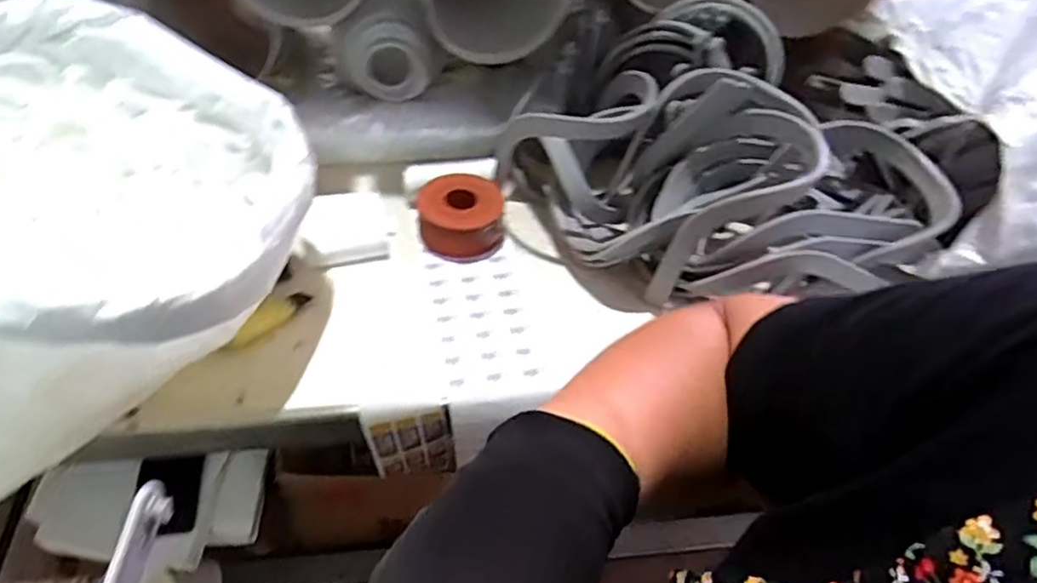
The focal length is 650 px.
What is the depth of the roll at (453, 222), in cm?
74.7
